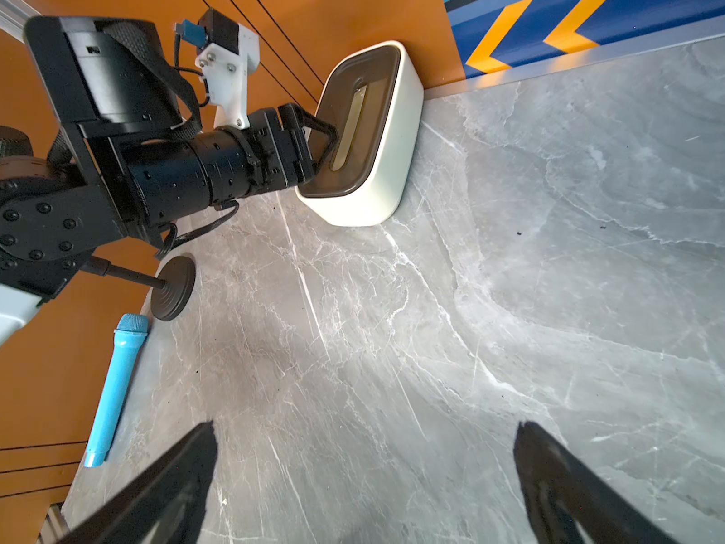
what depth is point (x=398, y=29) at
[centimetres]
35.2
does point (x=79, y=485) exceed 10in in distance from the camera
yes
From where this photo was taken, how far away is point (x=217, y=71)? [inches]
10.6
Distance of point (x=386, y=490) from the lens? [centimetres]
27.6
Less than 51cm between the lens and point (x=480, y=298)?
yes
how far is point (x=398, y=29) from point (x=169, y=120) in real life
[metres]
0.282
